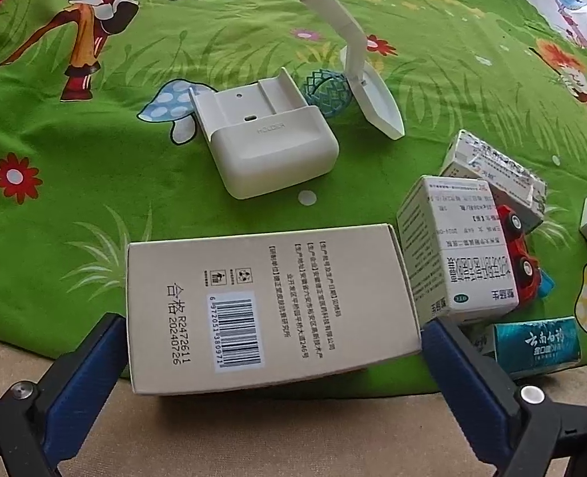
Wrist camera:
In this image, the depth of the barcode label at x=236, y=332 is roughly 4 in.
In this image, the depth of the green cartoon cloth at x=53, y=163 is roughly 7 in.
In this image, the depth of point x=233, y=428 is roughly 5 in.
In this image, the depth of point x=263, y=127 is roughly 7 in.
In this image, the depth of point x=561, y=81 is roughly 12 in.
In this image, the depth of point x=356, y=411 is roughly 6 in.
Straight-line distance, the barcode label at x=236, y=332 to point x=263, y=127: 4 in.
